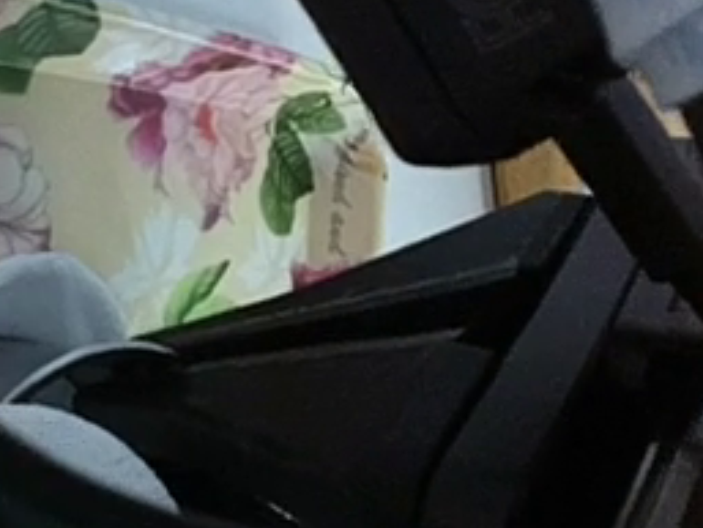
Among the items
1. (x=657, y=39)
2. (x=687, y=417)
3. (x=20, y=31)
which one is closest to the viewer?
(x=657, y=39)

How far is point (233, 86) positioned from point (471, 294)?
0.090 metres

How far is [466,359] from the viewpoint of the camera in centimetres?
9.6

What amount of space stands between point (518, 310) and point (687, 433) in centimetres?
2.8

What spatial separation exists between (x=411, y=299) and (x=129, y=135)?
7.6 cm

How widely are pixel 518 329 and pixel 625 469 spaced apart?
2.5 centimetres

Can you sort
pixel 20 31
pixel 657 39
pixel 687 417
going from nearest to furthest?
pixel 657 39 < pixel 687 417 < pixel 20 31

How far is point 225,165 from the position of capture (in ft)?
0.623

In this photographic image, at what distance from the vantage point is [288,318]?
0.123m

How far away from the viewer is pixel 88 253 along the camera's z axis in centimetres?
15.8

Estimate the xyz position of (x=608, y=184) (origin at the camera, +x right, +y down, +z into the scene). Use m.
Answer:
(0.022, -0.006, 0.076)

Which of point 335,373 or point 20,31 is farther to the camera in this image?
point 20,31

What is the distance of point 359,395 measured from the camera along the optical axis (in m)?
0.099

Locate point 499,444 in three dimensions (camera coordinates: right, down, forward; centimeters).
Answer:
(1.4, 1.6, 8.3)

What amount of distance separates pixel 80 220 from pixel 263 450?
74mm

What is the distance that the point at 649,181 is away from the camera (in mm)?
75

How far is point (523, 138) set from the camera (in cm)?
6.5

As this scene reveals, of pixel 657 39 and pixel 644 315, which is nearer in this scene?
pixel 657 39

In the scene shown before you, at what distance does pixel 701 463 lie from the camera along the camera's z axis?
8.2cm

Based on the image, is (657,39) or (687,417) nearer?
(657,39)

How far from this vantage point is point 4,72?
0.461ft

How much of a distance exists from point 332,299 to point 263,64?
73mm

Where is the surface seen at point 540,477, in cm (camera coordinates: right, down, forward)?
(1.7, 1.9, 8.1)
